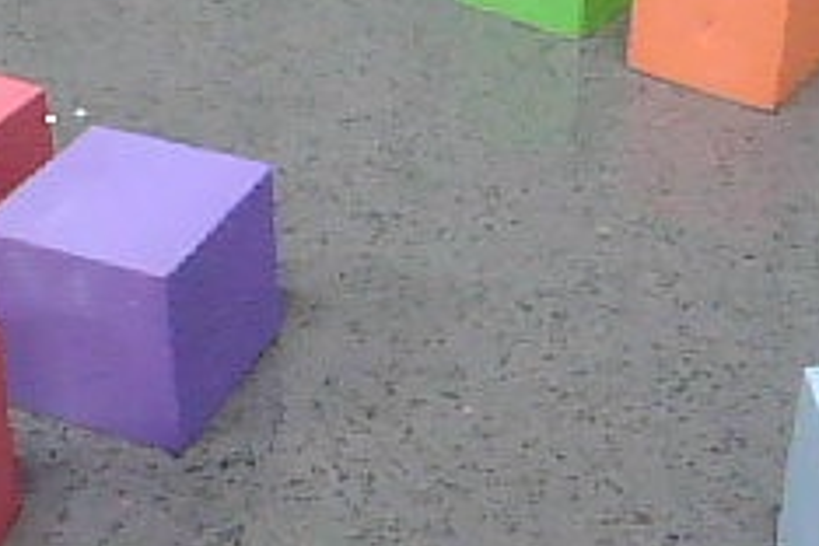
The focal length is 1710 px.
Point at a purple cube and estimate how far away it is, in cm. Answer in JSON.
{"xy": [127, 264], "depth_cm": 44.4}
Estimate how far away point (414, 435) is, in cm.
48.0
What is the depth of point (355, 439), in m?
0.48
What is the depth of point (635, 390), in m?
0.50
